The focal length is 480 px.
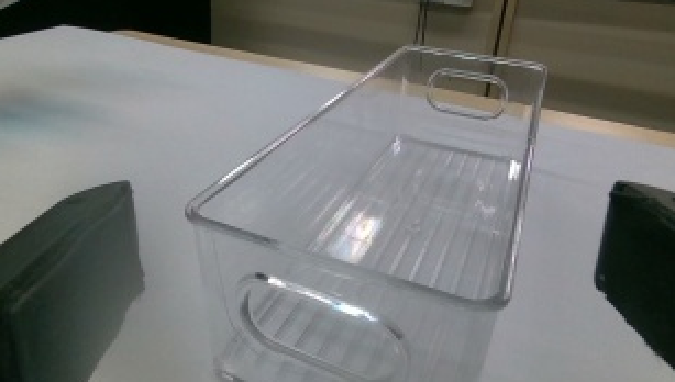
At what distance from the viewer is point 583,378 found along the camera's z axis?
0.196 m

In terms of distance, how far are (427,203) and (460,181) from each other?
0.039m

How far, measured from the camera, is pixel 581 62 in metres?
1.386

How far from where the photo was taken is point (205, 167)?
0.327 metres

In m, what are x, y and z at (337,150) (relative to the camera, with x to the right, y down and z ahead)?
(0.000, -0.022, 0.261)

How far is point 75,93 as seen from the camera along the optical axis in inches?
17.16

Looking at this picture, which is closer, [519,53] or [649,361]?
[649,361]

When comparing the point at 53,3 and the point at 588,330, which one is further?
the point at 53,3

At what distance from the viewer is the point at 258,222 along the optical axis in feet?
0.651

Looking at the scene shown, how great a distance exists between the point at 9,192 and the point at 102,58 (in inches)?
11.28

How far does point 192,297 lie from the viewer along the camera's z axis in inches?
8.78

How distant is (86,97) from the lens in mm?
426

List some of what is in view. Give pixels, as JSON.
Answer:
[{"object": "transparent ribbed plastic bin", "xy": [385, 233]}]

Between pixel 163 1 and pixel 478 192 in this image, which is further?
pixel 163 1

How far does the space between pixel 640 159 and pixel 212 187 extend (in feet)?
1.123

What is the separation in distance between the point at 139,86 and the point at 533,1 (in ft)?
4.126

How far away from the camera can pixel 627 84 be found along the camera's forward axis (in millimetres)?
1366

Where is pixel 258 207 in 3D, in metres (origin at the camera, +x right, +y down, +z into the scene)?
(-0.032, 0.007, 0.194)
